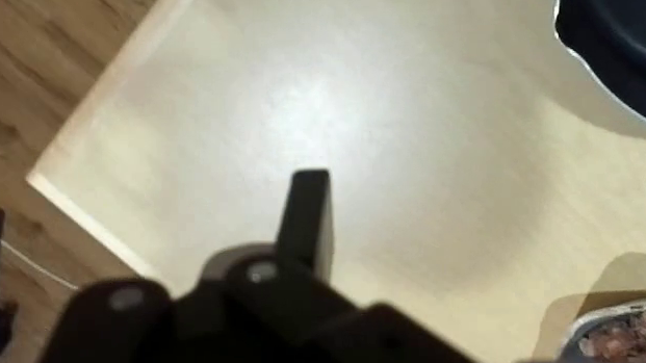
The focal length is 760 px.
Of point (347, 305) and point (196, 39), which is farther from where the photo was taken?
point (196, 39)

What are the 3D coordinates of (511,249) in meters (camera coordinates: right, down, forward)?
(0.138, 0.049, 0.552)

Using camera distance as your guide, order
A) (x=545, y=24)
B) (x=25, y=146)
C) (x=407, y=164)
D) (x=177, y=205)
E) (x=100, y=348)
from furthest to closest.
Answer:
(x=25, y=146)
(x=177, y=205)
(x=407, y=164)
(x=545, y=24)
(x=100, y=348)

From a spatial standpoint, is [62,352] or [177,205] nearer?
[62,352]

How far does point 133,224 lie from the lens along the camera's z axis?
65.2 cm

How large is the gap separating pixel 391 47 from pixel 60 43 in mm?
1220

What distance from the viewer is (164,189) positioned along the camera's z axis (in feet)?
2.05

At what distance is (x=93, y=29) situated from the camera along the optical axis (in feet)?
5.03

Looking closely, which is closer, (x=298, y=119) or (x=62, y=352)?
(x=62, y=352)

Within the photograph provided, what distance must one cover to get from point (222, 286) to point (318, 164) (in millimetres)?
454

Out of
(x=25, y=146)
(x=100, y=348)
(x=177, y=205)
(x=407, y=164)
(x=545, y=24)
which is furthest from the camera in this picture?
(x=25, y=146)

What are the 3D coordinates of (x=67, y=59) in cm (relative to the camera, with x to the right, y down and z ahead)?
(-51.3, -24.9, 158.7)

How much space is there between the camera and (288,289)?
0.375ft

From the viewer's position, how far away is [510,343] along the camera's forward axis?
0.59 meters

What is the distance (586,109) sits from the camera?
1.597ft

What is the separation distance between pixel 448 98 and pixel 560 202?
0.11 metres

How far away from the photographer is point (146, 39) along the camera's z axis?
0.57 metres

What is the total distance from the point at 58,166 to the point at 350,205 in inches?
9.74

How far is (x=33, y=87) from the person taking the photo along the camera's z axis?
1646 mm

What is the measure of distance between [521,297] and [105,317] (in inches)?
19.65

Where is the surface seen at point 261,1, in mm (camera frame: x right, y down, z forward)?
(-42, -124, 524)

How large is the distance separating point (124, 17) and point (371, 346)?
58.92 inches

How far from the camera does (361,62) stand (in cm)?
52.1
